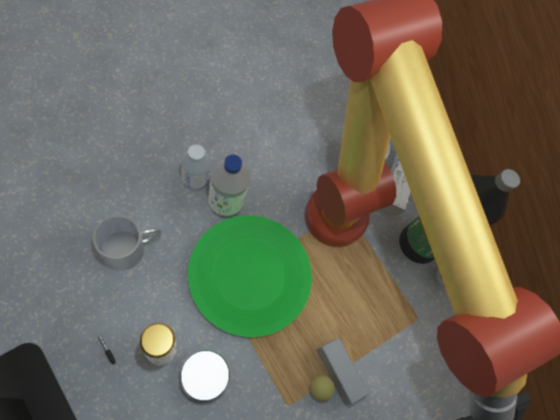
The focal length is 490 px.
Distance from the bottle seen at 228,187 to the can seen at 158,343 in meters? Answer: Straight-line distance, the can seen at 158,343 to the bottle seen at 228,187: 0.284 meters.
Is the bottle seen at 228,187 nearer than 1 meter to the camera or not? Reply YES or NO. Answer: YES
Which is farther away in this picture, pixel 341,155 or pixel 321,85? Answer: Of pixel 341,155 and pixel 321,85, the one with the larger depth is pixel 321,85.
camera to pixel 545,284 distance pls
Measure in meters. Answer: From where the picture was taken, pixel 545,284 is about 1.017 meters away.
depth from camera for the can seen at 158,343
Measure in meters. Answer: Relative to the camera, the can seen at 158,343 sits at a depth of 0.731 meters.
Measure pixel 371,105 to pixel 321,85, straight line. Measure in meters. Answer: In the real scene, pixel 371,105 and pixel 321,85 are separated by 0.454 meters, point to point.
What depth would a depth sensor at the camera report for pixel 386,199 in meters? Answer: Along the camera's viewing axis, pixel 386,199 is 0.863 meters out.
